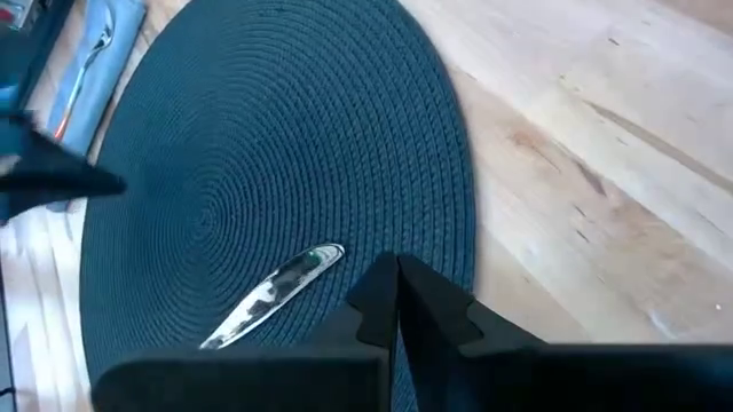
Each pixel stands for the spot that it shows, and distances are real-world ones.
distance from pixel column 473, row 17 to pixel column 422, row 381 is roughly 15.6 centimetres
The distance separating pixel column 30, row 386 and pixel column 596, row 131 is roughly 55.1 centimetres.
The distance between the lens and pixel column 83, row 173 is 28.4 centimetres.
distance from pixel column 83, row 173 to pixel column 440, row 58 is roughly 28.0 centimetres
